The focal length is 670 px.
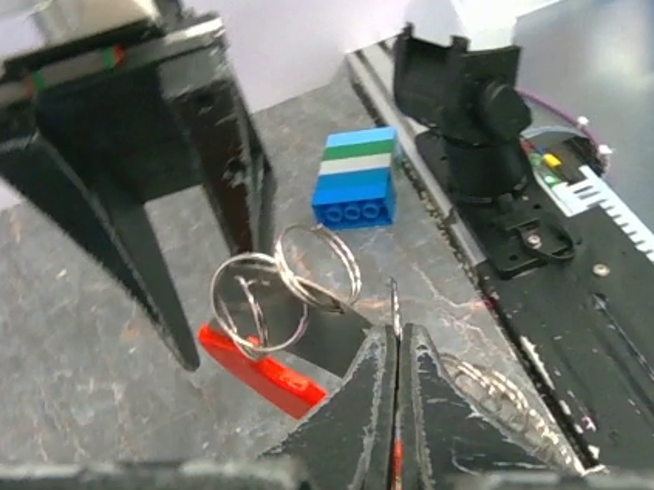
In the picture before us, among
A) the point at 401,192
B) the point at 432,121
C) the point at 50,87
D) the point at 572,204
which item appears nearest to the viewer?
the point at 50,87

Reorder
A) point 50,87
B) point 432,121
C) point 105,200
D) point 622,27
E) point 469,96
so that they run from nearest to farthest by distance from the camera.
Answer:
point 50,87
point 105,200
point 469,96
point 432,121
point 622,27

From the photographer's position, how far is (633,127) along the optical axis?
1.838 feet

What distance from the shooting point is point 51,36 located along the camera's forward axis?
17.7 centimetres

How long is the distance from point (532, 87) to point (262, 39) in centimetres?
30.2

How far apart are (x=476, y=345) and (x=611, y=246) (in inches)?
5.03

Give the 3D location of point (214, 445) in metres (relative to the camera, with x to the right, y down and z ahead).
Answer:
(-0.075, 0.136, 0.462)

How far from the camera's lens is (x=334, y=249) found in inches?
22.12

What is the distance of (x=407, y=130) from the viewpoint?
0.656 m

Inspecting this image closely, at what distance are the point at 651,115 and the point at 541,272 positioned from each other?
0.207 m

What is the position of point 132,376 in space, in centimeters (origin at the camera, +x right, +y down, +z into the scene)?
(-14.7, 10.1, 53.1)

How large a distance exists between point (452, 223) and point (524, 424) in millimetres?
194

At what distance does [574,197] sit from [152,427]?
1.200 feet

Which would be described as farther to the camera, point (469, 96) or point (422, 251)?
point (422, 251)

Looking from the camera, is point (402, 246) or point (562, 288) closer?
point (562, 288)

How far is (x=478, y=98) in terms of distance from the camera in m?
0.445

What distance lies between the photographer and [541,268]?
48.1 cm

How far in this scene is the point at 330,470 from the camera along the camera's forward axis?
75 mm

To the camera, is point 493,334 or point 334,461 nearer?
point 334,461

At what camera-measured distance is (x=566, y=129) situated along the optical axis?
585 mm

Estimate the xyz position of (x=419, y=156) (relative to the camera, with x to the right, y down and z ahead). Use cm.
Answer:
(8.8, -8.2, 61.9)

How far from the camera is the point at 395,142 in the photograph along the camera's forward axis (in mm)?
600

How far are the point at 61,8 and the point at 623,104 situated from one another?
21.12 inches
